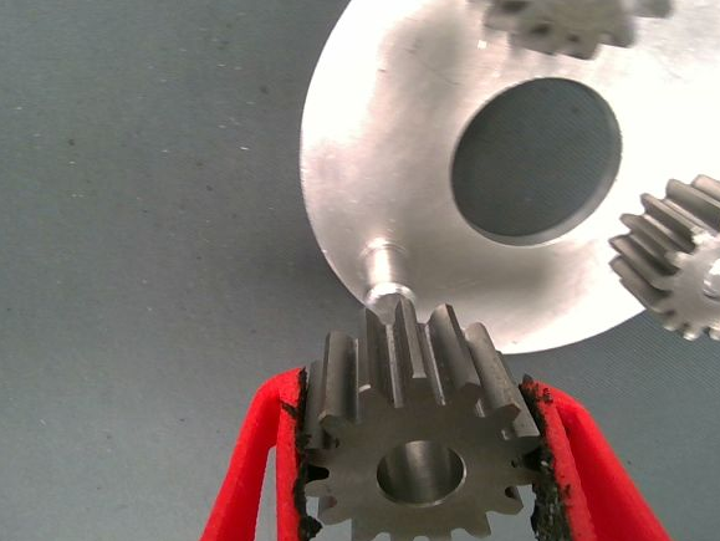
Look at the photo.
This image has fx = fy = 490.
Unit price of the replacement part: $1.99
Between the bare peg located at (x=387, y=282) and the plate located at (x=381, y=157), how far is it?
1.5 in
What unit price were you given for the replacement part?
The unit price of the replacement part is $1.99.
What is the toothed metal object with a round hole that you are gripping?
A metal gear
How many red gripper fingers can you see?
Two
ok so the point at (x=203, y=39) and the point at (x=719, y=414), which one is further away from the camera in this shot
the point at (x=719, y=414)
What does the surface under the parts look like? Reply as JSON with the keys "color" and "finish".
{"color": "dark grey", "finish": "matte"}
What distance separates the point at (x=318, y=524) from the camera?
2.9 in
